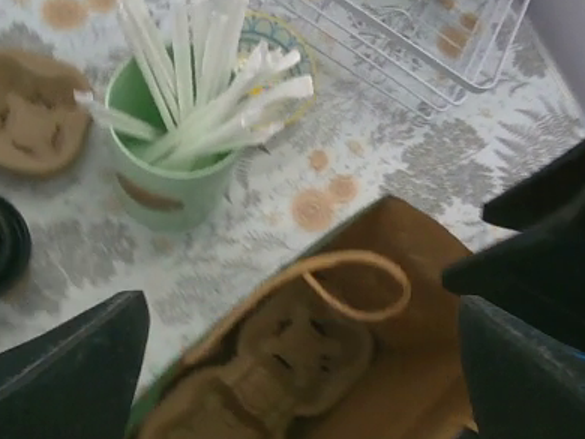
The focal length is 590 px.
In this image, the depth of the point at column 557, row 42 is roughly 74 cm.
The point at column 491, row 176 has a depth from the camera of 66 cm.
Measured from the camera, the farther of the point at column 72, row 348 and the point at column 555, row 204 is the point at column 555, row 204.
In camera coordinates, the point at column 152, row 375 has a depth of 52 cm.
